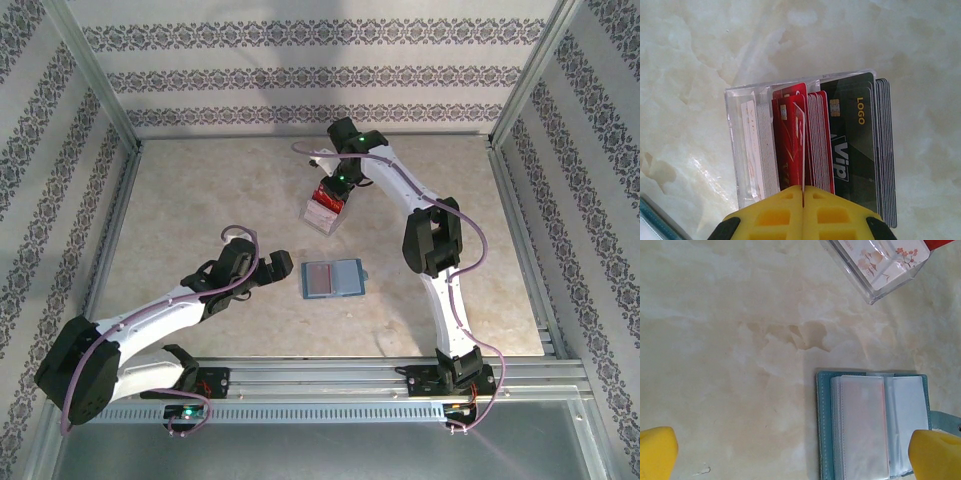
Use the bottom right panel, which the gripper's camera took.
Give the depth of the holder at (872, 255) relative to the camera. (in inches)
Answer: about 9.1 in
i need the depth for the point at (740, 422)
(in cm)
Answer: about 16.1 cm
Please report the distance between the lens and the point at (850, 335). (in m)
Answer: about 0.233 m
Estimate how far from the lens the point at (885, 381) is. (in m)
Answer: about 0.238 m
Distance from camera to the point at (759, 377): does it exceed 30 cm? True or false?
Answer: false
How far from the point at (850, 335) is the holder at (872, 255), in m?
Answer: about 0.083 m
